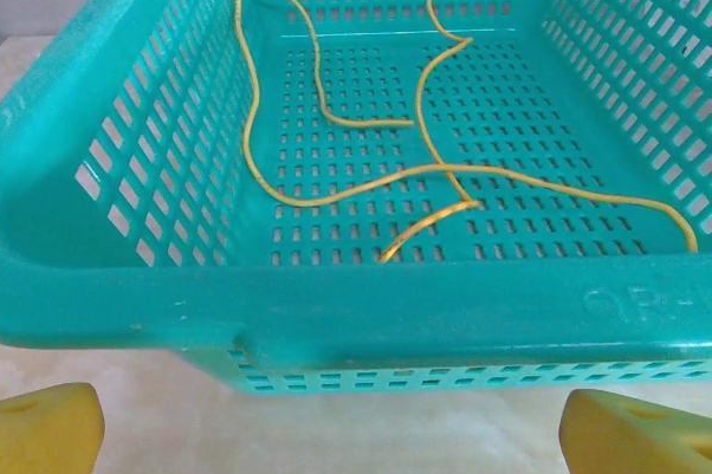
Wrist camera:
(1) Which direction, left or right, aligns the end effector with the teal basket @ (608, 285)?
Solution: right
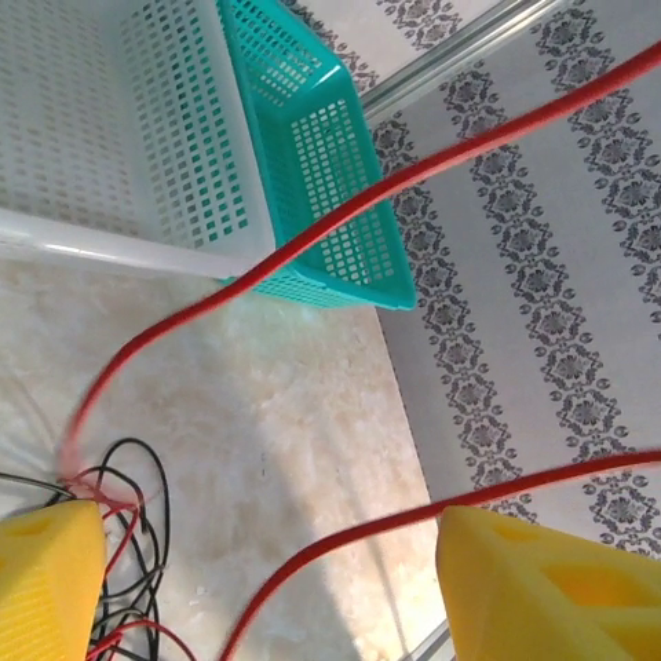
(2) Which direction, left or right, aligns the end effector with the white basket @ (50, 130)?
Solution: left
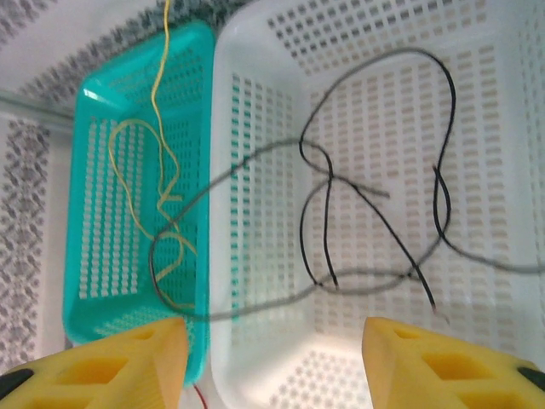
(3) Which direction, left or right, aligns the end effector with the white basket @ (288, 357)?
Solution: right
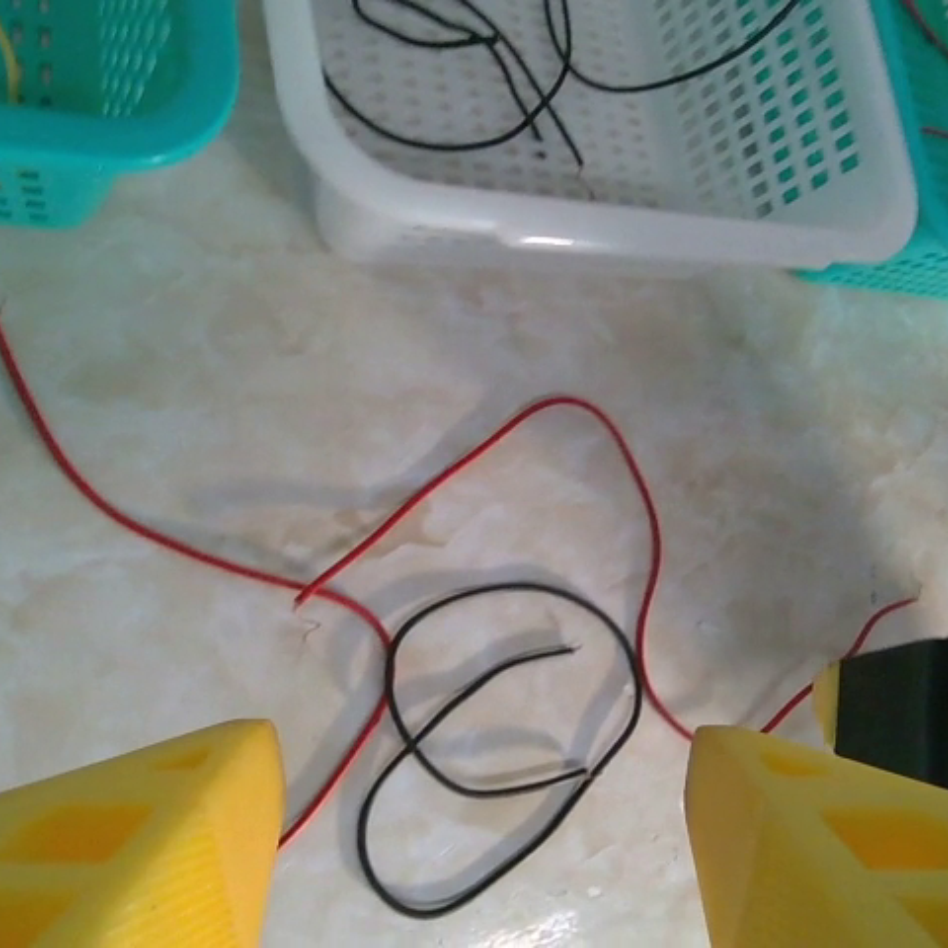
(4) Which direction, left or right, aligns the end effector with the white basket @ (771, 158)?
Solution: right
